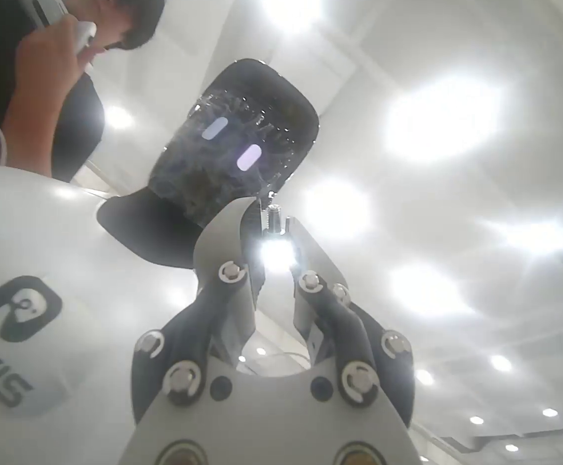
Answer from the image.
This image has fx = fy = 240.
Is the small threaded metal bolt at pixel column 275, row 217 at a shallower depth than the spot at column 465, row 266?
Yep
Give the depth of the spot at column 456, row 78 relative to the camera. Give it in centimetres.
293.1
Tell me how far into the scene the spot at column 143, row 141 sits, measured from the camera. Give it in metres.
4.366
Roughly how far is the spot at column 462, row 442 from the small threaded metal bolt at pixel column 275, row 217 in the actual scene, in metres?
7.365
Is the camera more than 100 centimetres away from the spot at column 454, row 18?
Yep
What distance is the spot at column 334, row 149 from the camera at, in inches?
156.0
